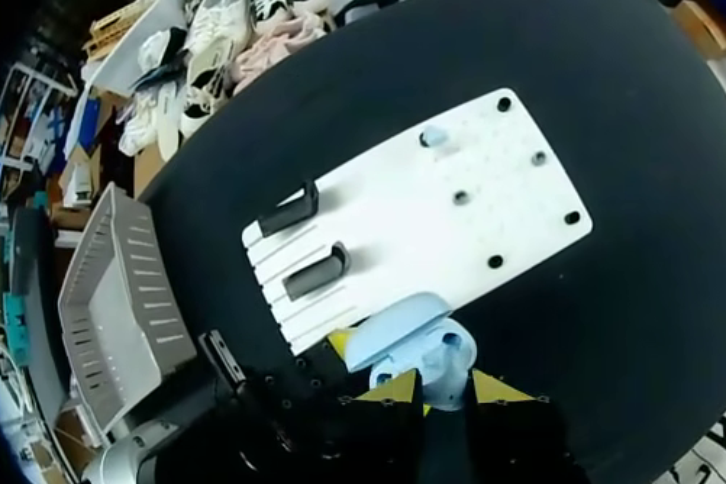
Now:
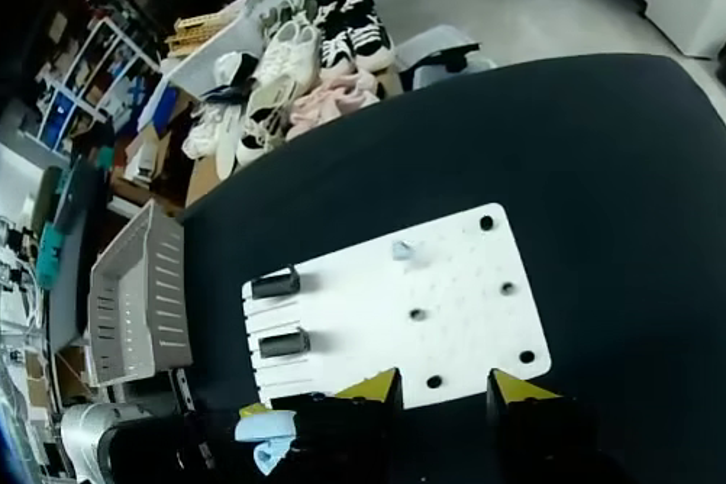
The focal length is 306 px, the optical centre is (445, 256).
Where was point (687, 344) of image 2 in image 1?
[690, 198]
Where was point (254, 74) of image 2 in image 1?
[185, 46]
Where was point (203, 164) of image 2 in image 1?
[144, 156]
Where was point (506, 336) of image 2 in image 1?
[549, 203]
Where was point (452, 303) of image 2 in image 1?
[492, 181]
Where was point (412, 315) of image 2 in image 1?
[456, 198]
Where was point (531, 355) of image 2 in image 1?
[576, 215]
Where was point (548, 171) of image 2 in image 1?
[542, 60]
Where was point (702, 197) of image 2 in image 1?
[671, 80]
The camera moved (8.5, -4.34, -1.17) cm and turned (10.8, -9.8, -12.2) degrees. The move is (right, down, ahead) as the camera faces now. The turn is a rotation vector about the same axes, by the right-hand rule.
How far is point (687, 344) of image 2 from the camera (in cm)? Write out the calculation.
Same point in image 1: (690, 198)
Lens distortion: too large to triangulate
Depth by eye ≈ 22.6 cm
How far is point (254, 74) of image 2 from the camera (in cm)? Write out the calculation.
Same point in image 1: (185, 46)
Lens distortion: too large to triangulate
Depth by eye ≈ 63.0 cm
